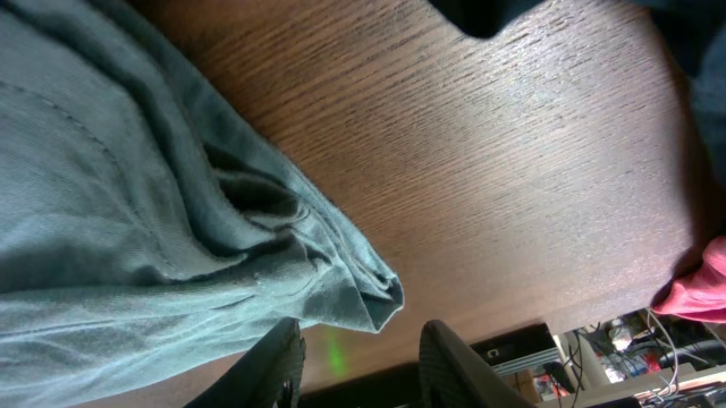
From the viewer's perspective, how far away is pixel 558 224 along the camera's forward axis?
171 millimetres

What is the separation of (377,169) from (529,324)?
0.250m

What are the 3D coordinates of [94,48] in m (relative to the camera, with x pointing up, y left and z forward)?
(0.029, 0.050, 0.069)

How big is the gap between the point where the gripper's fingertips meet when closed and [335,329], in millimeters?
135

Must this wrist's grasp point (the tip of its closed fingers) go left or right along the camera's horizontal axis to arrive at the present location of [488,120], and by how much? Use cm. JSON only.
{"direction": "right", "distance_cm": 3.9}

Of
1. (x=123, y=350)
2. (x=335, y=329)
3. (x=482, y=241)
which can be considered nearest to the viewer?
(x=123, y=350)

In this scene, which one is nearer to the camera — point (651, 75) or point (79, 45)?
point (79, 45)

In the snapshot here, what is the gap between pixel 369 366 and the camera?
1.004 feet

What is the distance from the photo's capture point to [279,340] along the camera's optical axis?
78mm

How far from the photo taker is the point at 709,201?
0.182 metres

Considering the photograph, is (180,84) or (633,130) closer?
(180,84)

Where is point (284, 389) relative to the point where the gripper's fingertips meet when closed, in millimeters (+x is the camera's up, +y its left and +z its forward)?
(-5, 16, -17)

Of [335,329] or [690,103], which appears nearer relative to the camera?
[690,103]

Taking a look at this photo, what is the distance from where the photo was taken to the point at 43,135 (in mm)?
78

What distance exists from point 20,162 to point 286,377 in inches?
3.01

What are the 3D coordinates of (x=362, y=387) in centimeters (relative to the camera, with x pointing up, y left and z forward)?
(-16.8, -0.2, 33.3)

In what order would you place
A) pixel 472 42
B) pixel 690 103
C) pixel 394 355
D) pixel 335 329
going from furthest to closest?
pixel 394 355, pixel 335 329, pixel 690 103, pixel 472 42

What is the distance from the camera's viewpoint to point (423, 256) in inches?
6.71

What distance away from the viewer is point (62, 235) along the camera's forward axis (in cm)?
9.9

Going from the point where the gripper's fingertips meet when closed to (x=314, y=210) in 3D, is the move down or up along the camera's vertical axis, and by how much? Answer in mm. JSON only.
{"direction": "up", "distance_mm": 32}

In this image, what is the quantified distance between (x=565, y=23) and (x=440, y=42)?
32 mm

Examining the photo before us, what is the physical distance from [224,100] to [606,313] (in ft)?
1.176

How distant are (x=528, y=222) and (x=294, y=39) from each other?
13.1 cm

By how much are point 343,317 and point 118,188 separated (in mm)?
102

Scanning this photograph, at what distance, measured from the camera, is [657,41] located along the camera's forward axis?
9.9cm

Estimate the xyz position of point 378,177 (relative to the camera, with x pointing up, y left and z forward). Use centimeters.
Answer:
(0.8, -0.6, 12.1)

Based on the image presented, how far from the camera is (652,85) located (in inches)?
4.39
